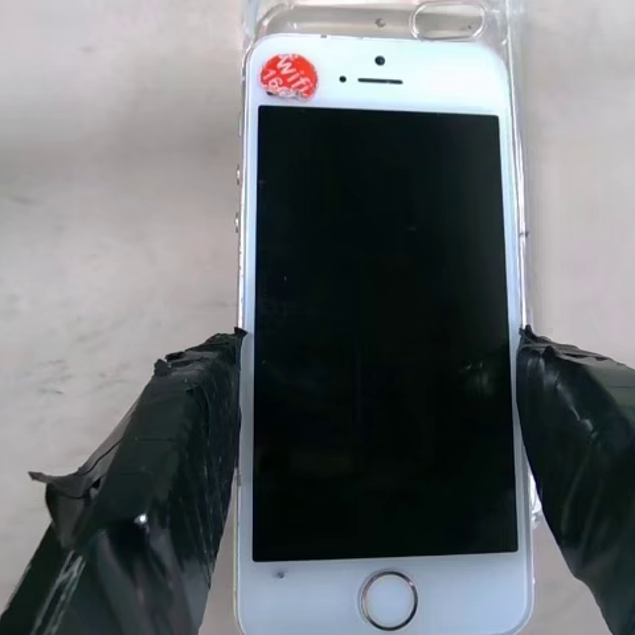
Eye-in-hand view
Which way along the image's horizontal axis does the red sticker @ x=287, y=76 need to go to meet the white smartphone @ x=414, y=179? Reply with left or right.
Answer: right
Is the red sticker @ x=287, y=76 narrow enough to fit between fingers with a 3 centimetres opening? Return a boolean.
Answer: true
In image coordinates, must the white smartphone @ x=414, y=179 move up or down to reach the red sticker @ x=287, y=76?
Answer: up
